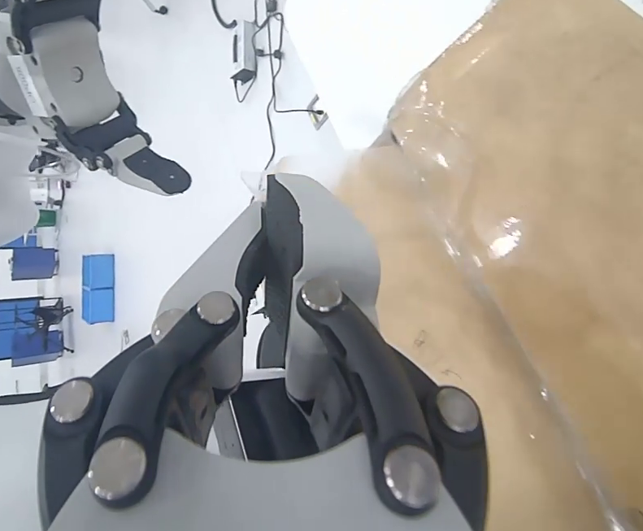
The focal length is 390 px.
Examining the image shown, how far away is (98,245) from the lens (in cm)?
352.3

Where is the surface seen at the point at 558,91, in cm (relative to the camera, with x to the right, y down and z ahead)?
(11.4, -8.2, 18.4)

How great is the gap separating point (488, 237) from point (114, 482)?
20.7cm

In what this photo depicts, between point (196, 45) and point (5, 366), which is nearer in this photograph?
point (196, 45)

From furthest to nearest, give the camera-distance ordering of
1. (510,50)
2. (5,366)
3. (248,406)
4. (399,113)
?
1. (5,366)
2. (248,406)
3. (399,113)
4. (510,50)

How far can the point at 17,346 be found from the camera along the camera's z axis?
13.553ft

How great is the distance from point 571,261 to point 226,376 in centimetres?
17.3

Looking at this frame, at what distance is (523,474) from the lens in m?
0.216

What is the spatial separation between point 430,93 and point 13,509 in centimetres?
49.7

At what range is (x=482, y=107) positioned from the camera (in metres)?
0.212

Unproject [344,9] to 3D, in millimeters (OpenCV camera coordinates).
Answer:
(32, -348, 490)

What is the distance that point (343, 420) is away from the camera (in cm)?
8.1

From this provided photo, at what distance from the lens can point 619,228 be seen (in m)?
0.176

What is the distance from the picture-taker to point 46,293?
4.620 meters

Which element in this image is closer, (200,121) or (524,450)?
(524,450)

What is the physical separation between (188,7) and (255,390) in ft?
7.471

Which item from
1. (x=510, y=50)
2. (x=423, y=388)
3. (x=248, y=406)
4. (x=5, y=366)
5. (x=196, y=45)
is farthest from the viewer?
(x=5, y=366)

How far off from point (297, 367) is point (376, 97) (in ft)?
1.465

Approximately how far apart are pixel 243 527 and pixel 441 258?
20.7cm

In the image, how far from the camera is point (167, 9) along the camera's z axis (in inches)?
88.75

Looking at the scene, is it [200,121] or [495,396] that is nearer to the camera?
[495,396]

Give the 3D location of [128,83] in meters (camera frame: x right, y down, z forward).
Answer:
(-1.579, -1.463, 2.827)

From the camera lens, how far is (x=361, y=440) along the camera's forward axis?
67 mm
